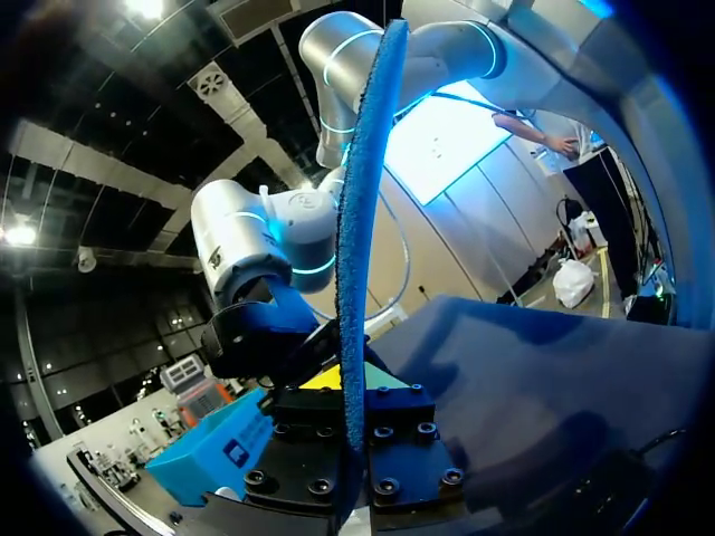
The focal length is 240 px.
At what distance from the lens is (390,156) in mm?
1764

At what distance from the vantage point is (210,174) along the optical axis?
437.3cm

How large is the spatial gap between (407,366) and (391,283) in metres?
1.63

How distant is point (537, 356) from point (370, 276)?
193.1 centimetres

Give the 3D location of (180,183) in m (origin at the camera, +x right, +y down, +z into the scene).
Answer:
(-3.936, -2.018, 3.944)

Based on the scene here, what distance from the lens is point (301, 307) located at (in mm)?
216

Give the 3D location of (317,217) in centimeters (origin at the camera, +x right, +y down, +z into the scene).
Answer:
(-5.1, -7.6, 30.9)

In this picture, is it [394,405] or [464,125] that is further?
[464,125]

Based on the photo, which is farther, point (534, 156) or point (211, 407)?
point (211, 407)

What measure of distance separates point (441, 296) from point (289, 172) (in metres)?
5.63

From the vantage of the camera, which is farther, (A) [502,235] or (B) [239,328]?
(A) [502,235]

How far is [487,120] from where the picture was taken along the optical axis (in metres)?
1.23

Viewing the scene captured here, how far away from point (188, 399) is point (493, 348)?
3266 mm

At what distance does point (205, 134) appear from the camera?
3.41m

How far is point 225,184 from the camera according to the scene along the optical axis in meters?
0.28

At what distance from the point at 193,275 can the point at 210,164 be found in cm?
450.9

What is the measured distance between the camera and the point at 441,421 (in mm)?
257

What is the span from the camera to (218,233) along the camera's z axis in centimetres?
22.7

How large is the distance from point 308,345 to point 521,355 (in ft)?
0.93

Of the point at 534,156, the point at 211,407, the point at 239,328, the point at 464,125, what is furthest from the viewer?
the point at 211,407

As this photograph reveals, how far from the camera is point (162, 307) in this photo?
5841 mm

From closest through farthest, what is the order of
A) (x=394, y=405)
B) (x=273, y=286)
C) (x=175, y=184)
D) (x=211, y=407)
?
1. (x=394, y=405)
2. (x=273, y=286)
3. (x=211, y=407)
4. (x=175, y=184)

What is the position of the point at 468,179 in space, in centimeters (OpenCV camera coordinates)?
(106.4, -88.9, 192.0)
